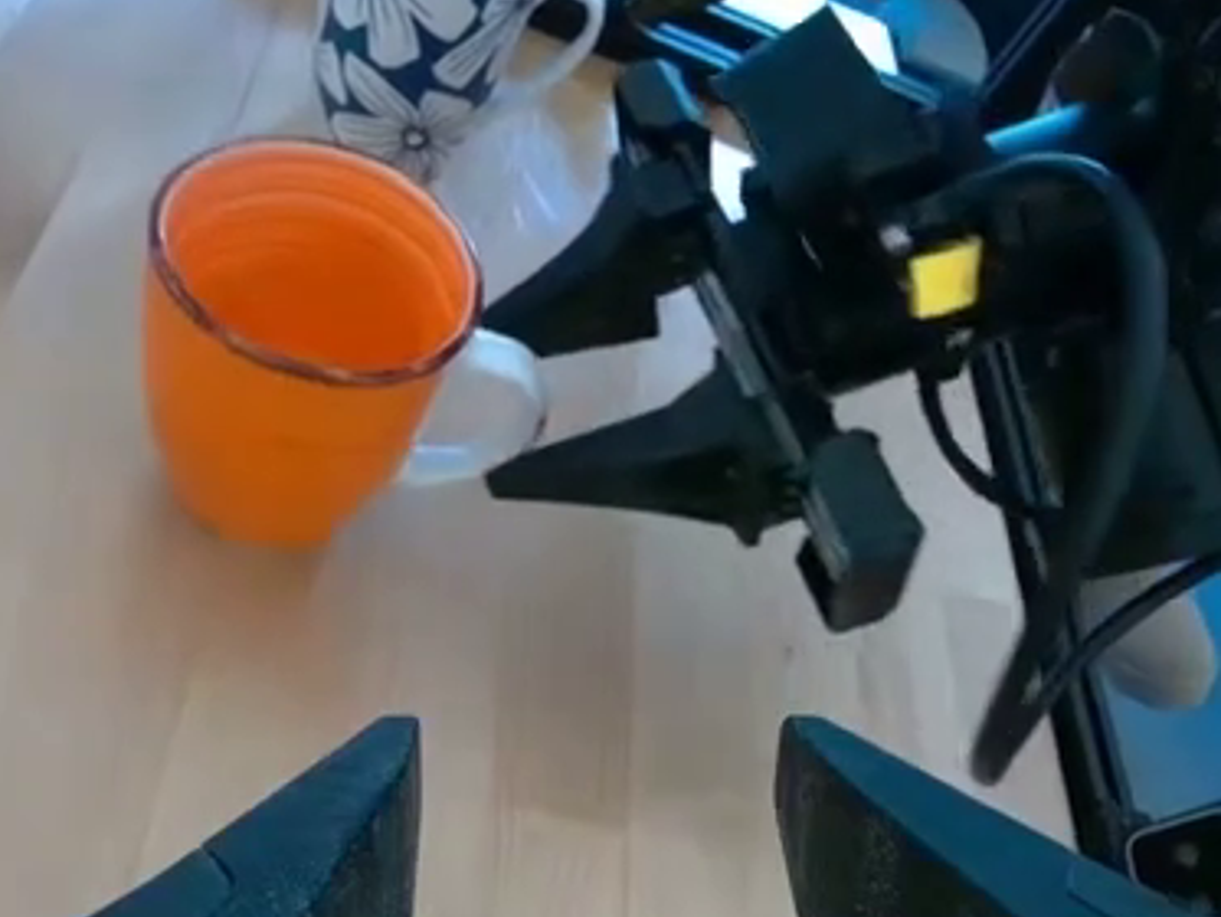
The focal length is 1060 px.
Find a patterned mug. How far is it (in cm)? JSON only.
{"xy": [417, 24], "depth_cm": 40.3}
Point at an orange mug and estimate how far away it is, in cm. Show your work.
Pixel: (309, 312)
Endpoints: (238, 146), (380, 488)
Size in pixels = √((380 - 238)² + (488 - 146)²) = 370 px
Real size ≈ 10.1 cm
Depth = focal length · real size / size in pixels = 1060 · 10.1 / 370 = 28.9 cm
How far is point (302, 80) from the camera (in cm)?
48.5
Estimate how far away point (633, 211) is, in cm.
31.1
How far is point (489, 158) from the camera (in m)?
0.50
